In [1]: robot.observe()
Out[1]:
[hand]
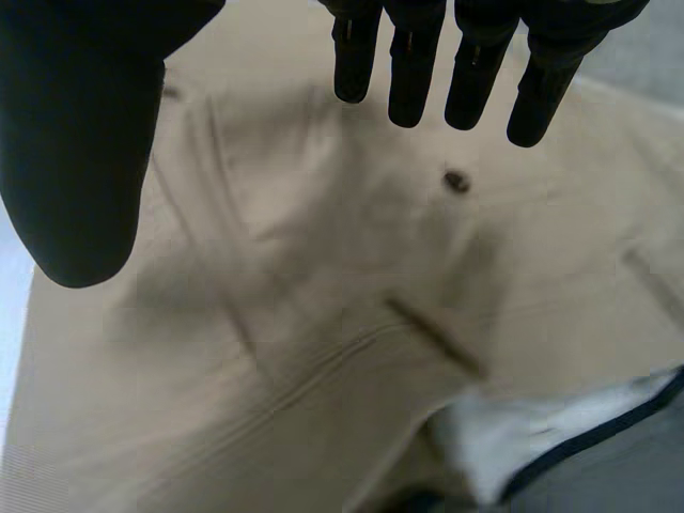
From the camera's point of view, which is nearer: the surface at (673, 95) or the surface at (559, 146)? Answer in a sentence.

The nearer one is the surface at (559, 146).

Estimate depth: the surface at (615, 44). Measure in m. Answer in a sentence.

It's about 0.541 m away.

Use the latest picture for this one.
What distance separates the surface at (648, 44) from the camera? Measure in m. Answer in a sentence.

That's 0.524 m.

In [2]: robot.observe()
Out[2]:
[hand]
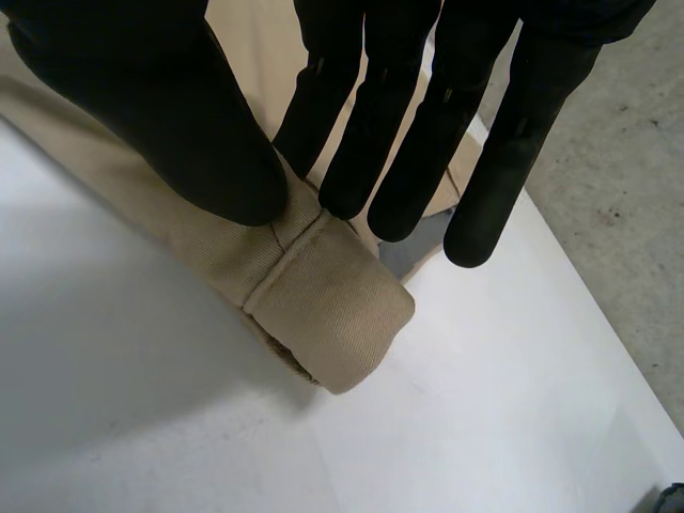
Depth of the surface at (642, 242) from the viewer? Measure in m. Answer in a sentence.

It's about 0.531 m away.

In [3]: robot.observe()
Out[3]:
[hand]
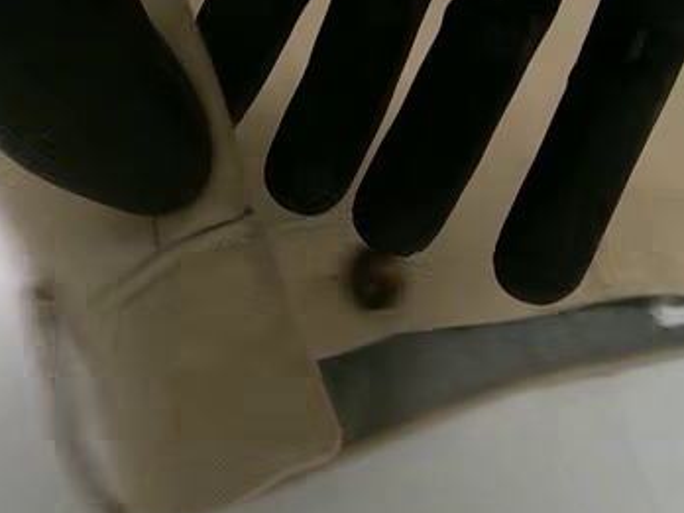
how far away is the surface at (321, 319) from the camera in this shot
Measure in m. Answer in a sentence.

That's 0.296 m.

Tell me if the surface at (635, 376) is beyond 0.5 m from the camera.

No.

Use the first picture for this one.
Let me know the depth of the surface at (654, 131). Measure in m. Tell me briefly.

Roughly 0.490 m.

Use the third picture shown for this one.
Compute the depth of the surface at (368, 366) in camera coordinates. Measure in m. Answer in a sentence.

That's 0.298 m.

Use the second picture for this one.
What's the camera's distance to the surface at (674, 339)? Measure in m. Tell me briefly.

0.516 m, roughly.

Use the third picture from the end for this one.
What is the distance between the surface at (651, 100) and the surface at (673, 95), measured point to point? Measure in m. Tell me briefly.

Somewhere around 0.023 m.

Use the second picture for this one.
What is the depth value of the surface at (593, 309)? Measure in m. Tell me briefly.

About 0.544 m.

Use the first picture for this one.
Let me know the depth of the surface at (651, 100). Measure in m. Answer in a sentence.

The depth is 0.551 m.

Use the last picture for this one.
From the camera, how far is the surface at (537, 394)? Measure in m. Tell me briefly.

Roughly 0.312 m.

